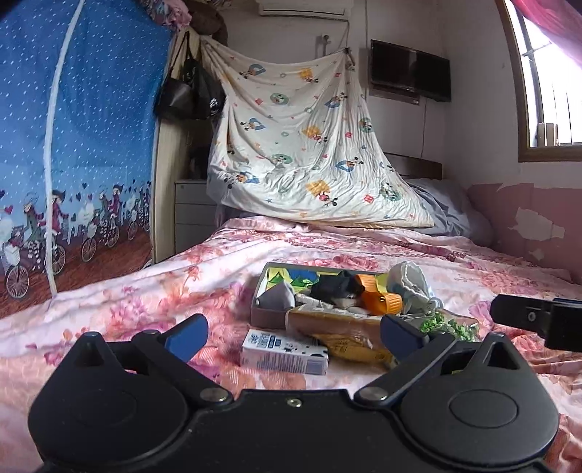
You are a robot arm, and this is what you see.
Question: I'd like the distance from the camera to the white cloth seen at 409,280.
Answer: About 1.6 feet from the camera.

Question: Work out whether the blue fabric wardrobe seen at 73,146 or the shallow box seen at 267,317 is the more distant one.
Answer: The blue fabric wardrobe.

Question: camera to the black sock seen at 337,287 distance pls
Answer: Around 1.6 feet.

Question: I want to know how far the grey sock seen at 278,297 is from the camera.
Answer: It's roughly 1.6 feet from the lens.

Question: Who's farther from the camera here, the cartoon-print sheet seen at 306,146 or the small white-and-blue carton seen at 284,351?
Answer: My answer is the cartoon-print sheet.

